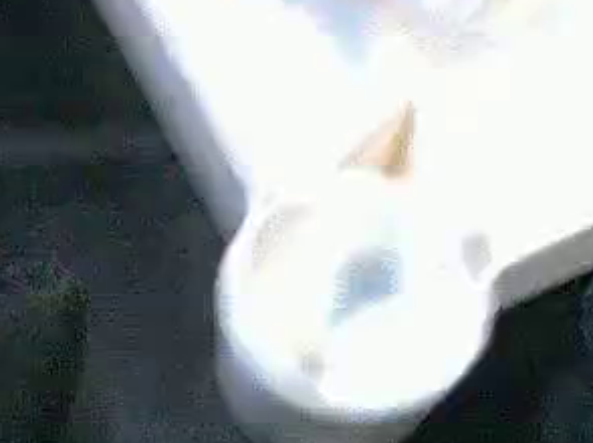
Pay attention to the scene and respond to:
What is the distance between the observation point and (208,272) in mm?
199

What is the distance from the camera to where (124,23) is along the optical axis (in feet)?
0.781

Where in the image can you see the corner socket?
(345, 329)

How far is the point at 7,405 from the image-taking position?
80 mm

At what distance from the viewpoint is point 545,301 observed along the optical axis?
0.680 feet

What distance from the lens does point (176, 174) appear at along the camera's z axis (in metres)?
0.213

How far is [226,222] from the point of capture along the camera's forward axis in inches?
8.09
